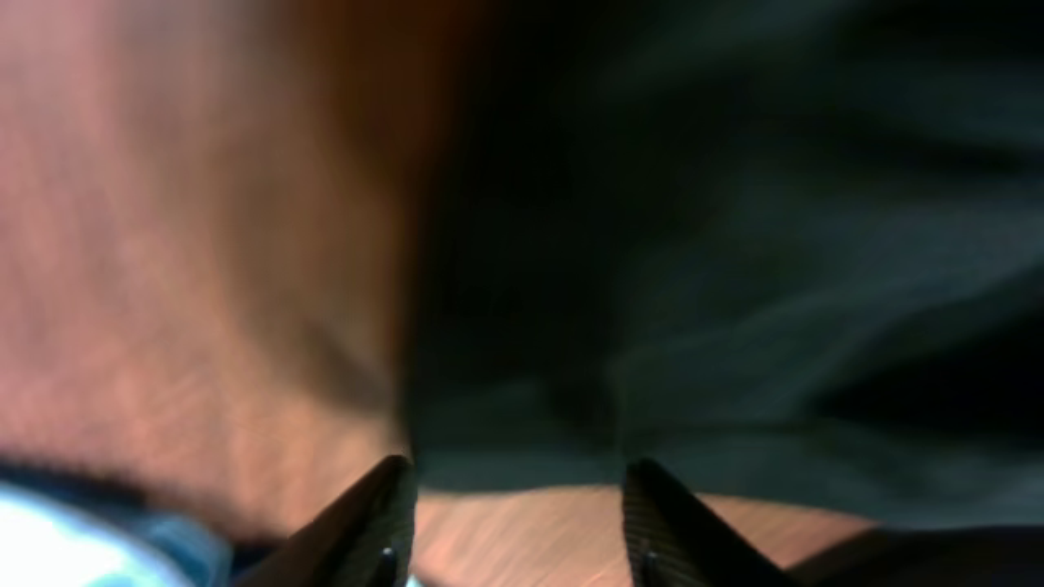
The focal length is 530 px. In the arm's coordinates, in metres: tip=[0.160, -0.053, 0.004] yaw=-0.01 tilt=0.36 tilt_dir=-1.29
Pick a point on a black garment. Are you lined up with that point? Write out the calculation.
Black garment: pixel (734, 282)
Where the gripper would land: (508, 411)
Error right in the picture ≈ 0.038 m
Error up in the picture ≈ 0.030 m
Picture right, in the arm's axes = (cos(yaw), sin(yaw)) = (cos(-0.01), sin(-0.01)) = (1.000, -0.010)
Picture up, in the arm's axes = (-sin(yaw), cos(yaw)) = (0.010, 1.000)
Move = error right × picture right + error up × picture up = 0.038 × (1.000, -0.010) + 0.030 × (0.010, 1.000) = (0.038, 0.030) m
Target = tip + move = (0.160, -0.053) + (0.038, 0.030) = (0.198, -0.023) m
Distance to move = √(0.038² + 0.030²) = 0.048 m
Lined up (within 0.02 m)? 0.048 ≥ 0.02, so no
